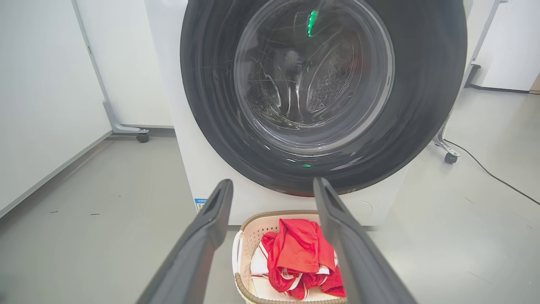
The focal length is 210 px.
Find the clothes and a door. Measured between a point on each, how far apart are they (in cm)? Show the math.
Clothes: pixel (299, 249), depth ≈ 42.1 cm
Door: pixel (211, 105), depth ≈ 38.8 cm
Difference across the image ≈ 33.2 cm
Depth difference = 42.1 - 38.8 = 3.3 cm
Total distance = √(difference across the image² + depth difference²) = √(33.2² + 3.3²) = 33.4 cm
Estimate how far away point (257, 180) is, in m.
0.451
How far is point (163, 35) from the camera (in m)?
0.356
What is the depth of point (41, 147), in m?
0.614
